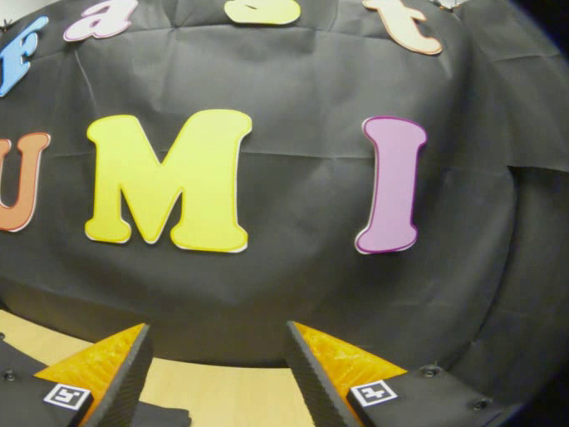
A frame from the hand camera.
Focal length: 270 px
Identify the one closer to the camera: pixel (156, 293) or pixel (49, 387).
pixel (49, 387)
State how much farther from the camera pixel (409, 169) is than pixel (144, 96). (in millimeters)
78 millimeters
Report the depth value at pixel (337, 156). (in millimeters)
512 millimeters
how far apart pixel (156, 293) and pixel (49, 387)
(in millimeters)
500 millimeters
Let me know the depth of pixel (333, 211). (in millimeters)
514 millimeters
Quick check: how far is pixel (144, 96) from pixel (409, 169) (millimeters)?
589 millimeters
